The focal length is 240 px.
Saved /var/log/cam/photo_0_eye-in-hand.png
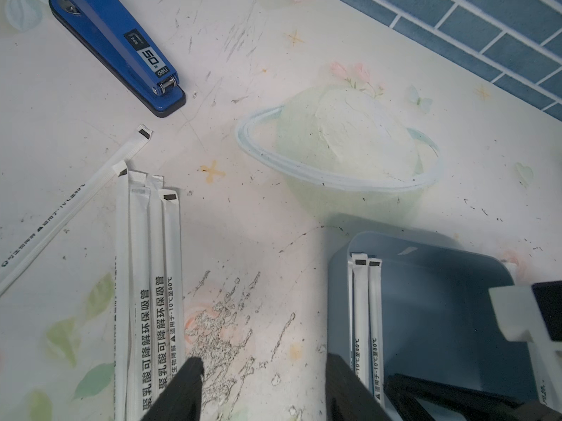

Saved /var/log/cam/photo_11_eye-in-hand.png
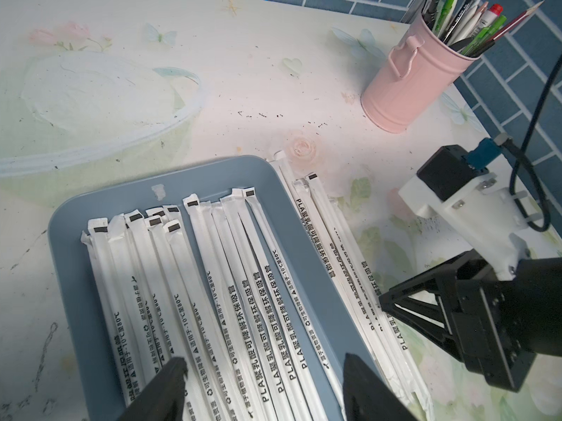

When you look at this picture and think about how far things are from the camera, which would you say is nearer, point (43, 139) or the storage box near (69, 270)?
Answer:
storage box near (69, 270)
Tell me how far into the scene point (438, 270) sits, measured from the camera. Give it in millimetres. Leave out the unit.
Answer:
197
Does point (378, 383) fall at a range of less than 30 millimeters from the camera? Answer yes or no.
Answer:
No
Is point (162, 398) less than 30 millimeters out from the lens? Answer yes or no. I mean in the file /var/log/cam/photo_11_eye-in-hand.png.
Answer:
No
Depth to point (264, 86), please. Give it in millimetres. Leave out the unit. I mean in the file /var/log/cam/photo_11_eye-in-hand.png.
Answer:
345
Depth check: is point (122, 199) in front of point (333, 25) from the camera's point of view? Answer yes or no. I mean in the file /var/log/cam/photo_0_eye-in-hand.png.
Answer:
Yes
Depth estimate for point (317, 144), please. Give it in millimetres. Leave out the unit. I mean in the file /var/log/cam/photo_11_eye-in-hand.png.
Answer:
330
